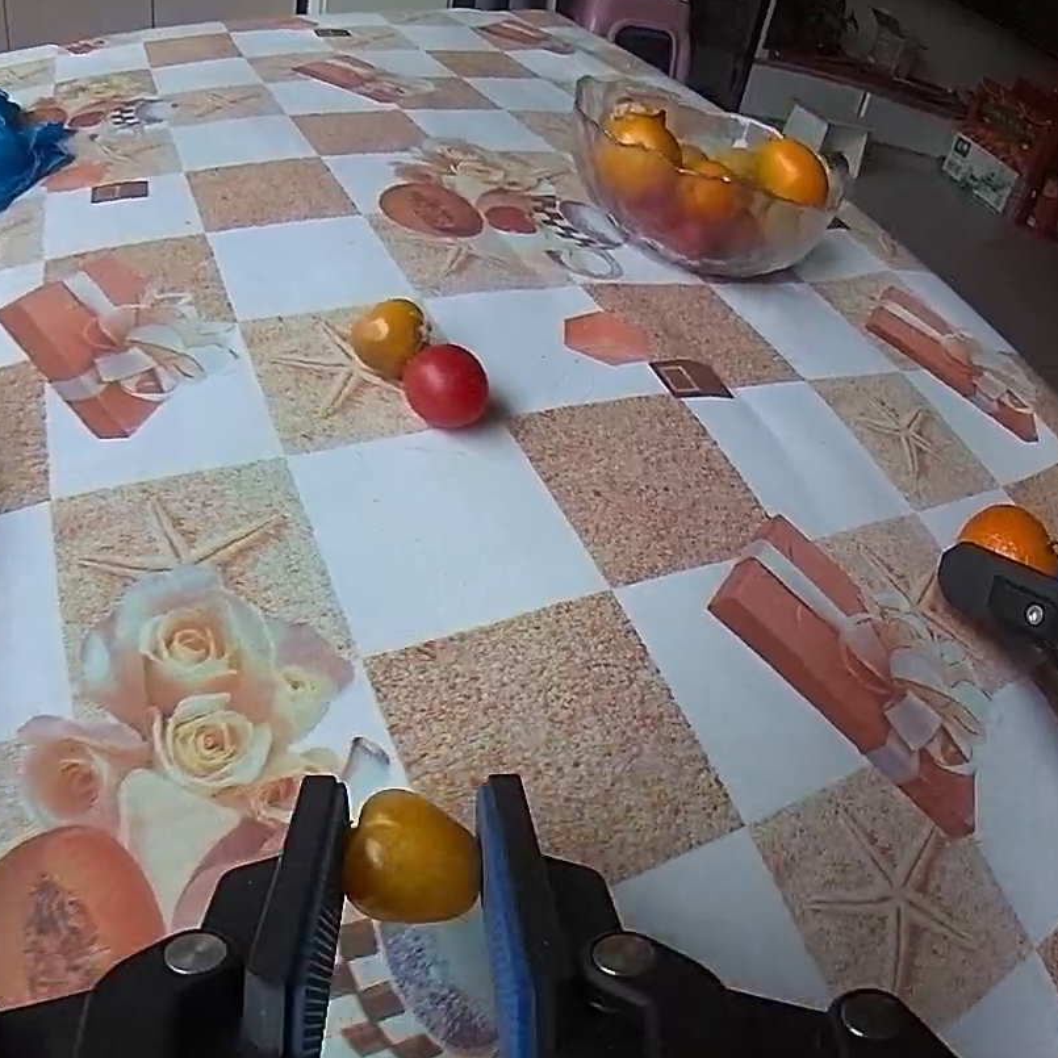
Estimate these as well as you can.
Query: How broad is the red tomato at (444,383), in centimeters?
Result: roughly 2.4 centimeters
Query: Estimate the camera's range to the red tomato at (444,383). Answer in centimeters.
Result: roughly 21.3 centimeters
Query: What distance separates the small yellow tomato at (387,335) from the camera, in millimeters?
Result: roughly 226 millimeters
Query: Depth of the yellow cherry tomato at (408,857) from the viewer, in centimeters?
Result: roughly 10.7 centimeters
